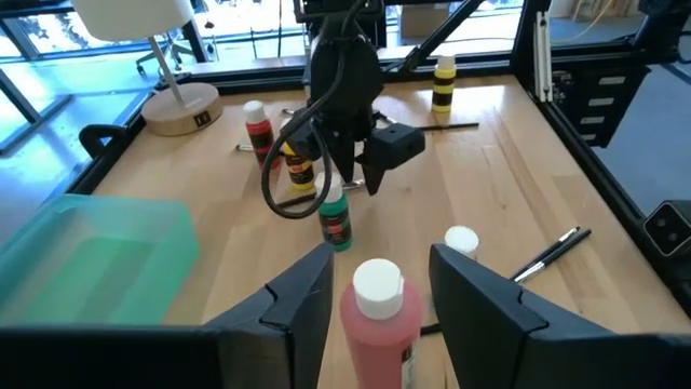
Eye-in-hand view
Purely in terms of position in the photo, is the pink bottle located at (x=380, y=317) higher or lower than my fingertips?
lower
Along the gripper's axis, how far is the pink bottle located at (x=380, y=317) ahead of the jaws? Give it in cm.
6.1 centimeters
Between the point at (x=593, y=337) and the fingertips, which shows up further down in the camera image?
the point at (x=593, y=337)
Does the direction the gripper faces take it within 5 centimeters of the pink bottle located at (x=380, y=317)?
no
